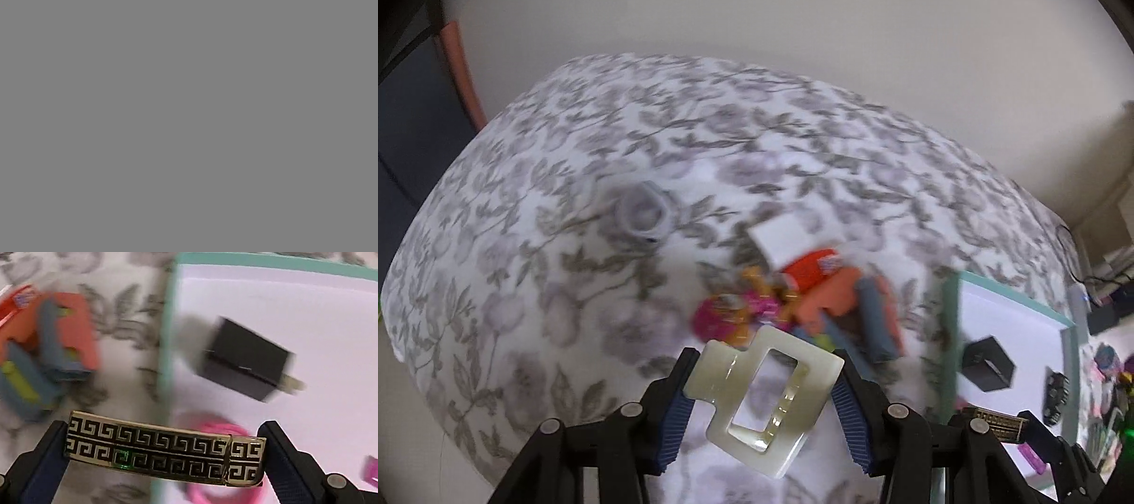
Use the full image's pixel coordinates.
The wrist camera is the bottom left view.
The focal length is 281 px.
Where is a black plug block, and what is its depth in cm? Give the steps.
Position in the image: (243, 358)
Edge pixels: (207, 343), (282, 381)
Size in the image = √((282 - 207)² + (381 - 343)²) = 84 px
True size ≈ 4.8 cm
Depth = focal length · true size / size in the image = 281 · 4.8 / 84 = 16.1 cm
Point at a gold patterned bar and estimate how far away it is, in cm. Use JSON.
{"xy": [164, 448], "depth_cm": 10.0}
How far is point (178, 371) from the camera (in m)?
0.195
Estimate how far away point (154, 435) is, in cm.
10.1
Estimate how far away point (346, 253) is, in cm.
23.5
